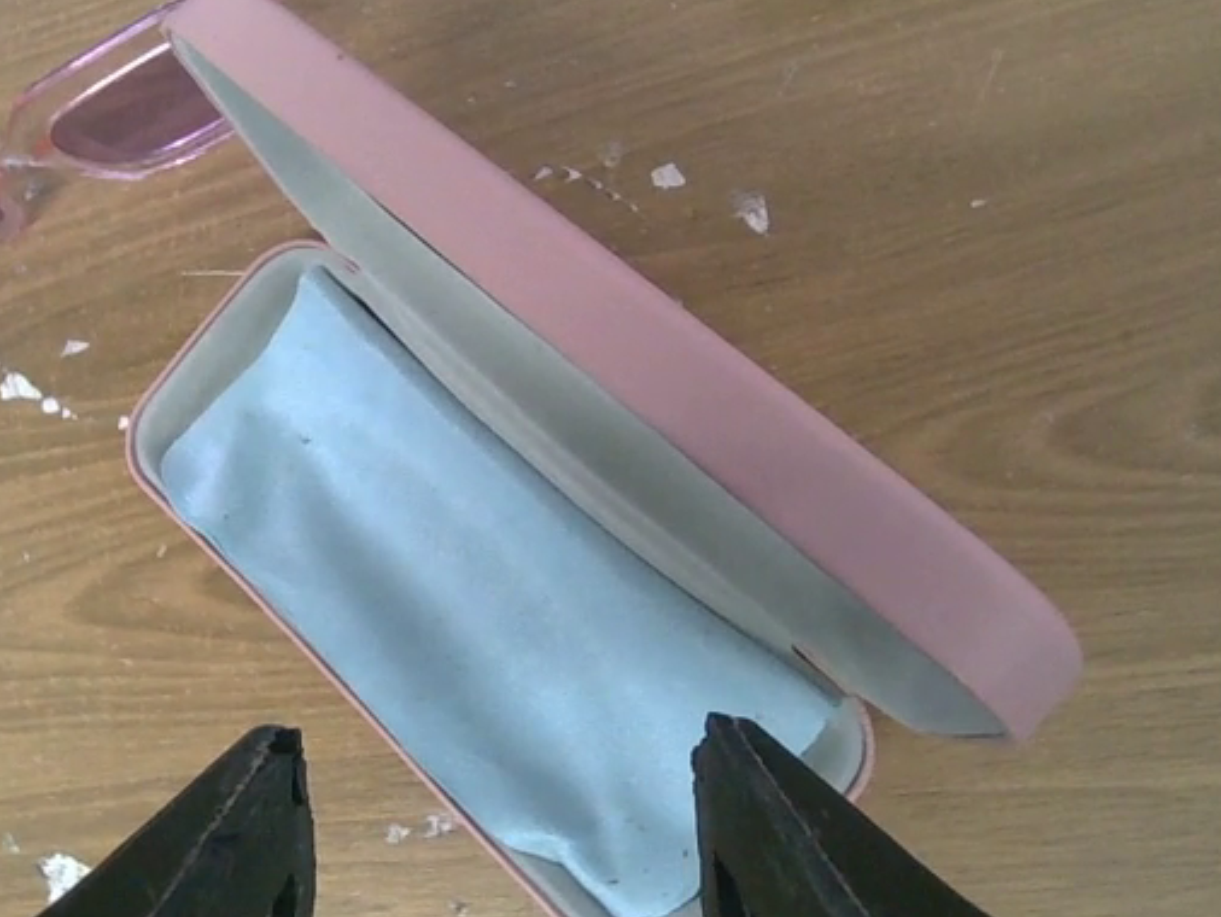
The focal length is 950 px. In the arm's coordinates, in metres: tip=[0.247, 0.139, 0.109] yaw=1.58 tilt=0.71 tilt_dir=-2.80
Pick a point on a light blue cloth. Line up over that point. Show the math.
Light blue cloth: at (529, 659)
Going straight down, the gripper lands at: (632, 715)
Error right in the picture ~ -0.021 m
Error up in the picture ~ 0.011 m
Picture right, in the arm's axes = (cos(yaw), sin(yaw)) = (cos(1.58), sin(1.58)) = (-0.009, 1.000)
Picture up, in the arm's axes = (-sin(yaw), cos(yaw)) = (-1.000, -0.009)
Move = error right * picture right + error up * picture up = -0.021 * (-0.009, 1.000) + 0.011 * (-1.000, -0.009) = (-0.011, -0.021) m
Goal = tip + move = (0.247, 0.139) + (-0.011, -0.021) = (0.236, 0.118) m
Length of the move = sqrt((-0.011)**2 + (-0.021)**2) = 0.024 m
Lined up before the move (within 0.02 m)? 0.024 >= 0.02, so no
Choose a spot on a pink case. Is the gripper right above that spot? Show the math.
Pink case: at (884, 592)
Going straight down, the gripper lands at: (632, 715)
Error right in the picture ~ 0.039 m
Error up in the picture ~ 0.019 m
Picture right, in the arm's axes = (cos(yaw), sin(yaw)) = (cos(1.58), sin(1.58)) = (-0.009, 1.000)
Picture up, in the arm's axes = (-sin(yaw), cos(yaw)) = (-1.000, -0.009)
Move = error right * picture right + error up * picture up = 0.039 * (-0.009, 1.000) + 0.019 * (-1.000, -0.009) = (-0.019, 0.039) m
Goal = tip + move = (0.247, 0.139) + (-0.019, 0.039) = (0.228, 0.178) m
Length of the move = sqrt((-0.019)**2 + 0.039**2) = 0.043 m
Lined up (within 0.02 m)? 0.043 >= 0.02, so no
